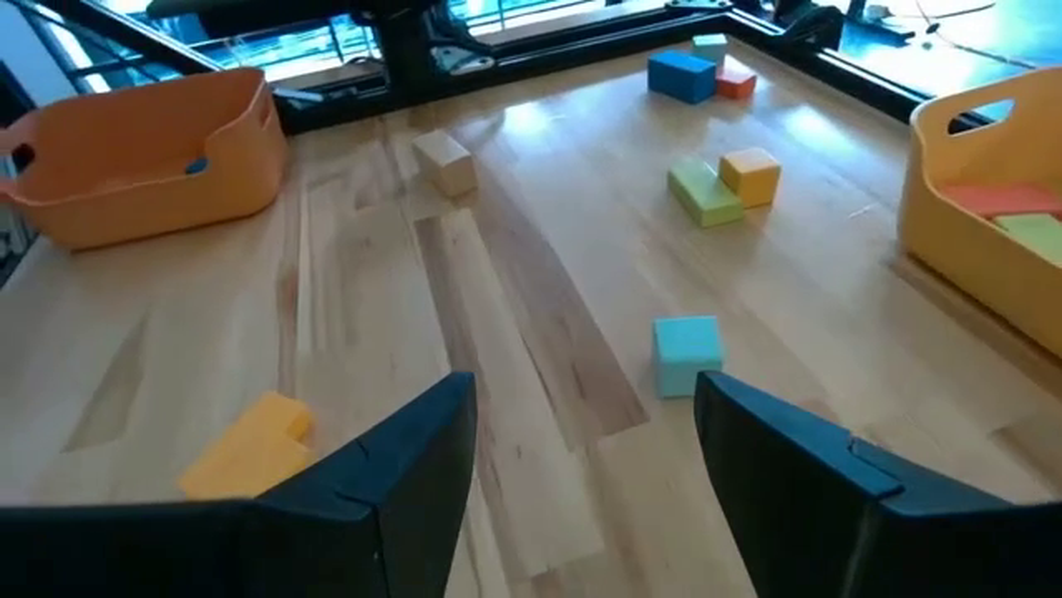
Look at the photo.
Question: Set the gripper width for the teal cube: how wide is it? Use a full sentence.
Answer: The teal cube measures 32 millimetres across.

